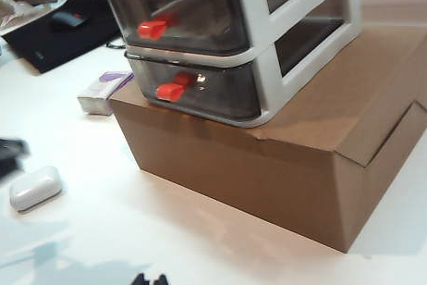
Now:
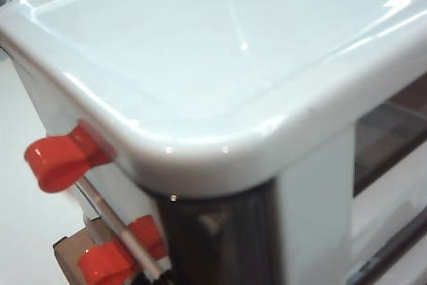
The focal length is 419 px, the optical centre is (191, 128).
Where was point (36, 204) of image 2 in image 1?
[68, 131]
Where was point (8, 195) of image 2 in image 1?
[44, 134]
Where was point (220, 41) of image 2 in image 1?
out of view
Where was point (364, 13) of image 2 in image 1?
out of view
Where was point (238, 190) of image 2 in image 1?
out of view
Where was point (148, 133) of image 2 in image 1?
out of view
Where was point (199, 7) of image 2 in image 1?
out of view
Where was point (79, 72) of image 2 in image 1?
out of view
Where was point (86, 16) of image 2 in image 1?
out of view
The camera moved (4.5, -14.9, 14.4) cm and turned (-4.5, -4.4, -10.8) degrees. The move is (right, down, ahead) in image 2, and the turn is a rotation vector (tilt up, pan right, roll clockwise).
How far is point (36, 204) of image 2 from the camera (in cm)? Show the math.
In image 1: (68, 131)
Lens distortion: small
With the camera's turn undone = (68, 131) rotated by (4.5, 4.4, 10.8) degrees = (106, 79)
Parallax in y = 79 − 204 = -125 px
Pixels from centre = 79 − 128 = -49 px
Depth = (focal length × move down − pixels from centre × move ahead) / parallax = (419 × (-14.9) − (-49) × 14.4) / (-125) = (-6243.1 − (-705.6)) / (-125) = -5537.5 / (-125) = 44.3 cm
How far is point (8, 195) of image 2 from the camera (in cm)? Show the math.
In image 1: (44, 134)
Lens distortion: small
With the camera's turn undone = (44, 134) rotated by (4.5, 4.4, 10.8) degrees = (83, 77)
Parallax in y = 77 − 195 = -118 px
Pixels from centre = 77 − 128 = -51 px
Depth = (focal length × move down − pixels from centre × move ahead) / parallax = (419 × (-14.9) − (-51) × 14.4) / (-118) = (-6243.1 − (-734.4)) / (-118) = -5508.7 / (-118) = 46.7 cm
